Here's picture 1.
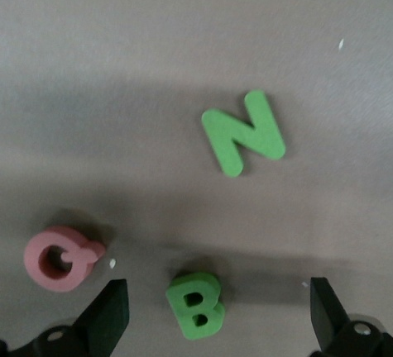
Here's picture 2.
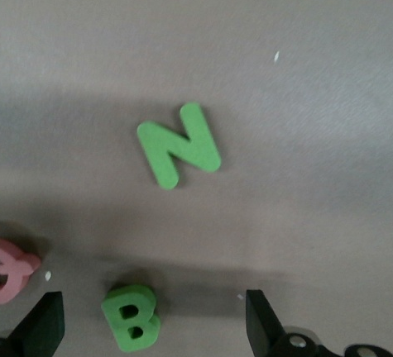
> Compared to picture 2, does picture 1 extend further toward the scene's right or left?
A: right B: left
B
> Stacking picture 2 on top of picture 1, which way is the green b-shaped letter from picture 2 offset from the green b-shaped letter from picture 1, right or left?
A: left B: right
A
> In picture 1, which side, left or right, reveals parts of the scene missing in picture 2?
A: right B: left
B
